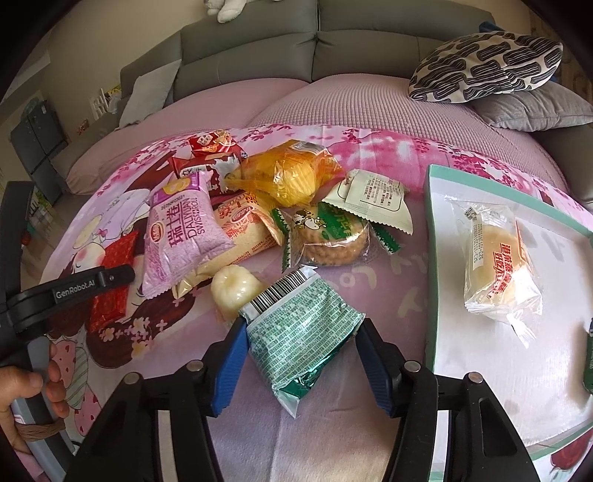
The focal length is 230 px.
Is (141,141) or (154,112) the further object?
(154,112)

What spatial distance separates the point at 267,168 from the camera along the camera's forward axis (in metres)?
0.155

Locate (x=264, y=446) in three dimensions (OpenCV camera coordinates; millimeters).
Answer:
(-21, 104, 96)

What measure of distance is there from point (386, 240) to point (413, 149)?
0.562 feet

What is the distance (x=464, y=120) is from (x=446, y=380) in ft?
1.458

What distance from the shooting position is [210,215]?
133 mm

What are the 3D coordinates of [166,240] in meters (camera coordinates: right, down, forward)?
(-0.078, -0.013, 0.116)

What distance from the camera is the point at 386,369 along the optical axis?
7.4 centimetres

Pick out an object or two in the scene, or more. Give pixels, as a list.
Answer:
- grey pillow [534,111]
- grey sofa [259,48]
- black-and-white patterned cushion [486,67]

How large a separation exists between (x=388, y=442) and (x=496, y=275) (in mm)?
104

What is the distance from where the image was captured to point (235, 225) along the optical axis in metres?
0.150

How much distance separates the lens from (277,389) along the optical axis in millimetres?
95

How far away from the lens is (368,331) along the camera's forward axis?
0.101m

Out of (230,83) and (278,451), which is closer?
(278,451)

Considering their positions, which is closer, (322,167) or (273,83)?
(322,167)

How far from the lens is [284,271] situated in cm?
14.5

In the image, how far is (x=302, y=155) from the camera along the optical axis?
0.161 m

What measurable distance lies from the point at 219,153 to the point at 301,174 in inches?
4.53
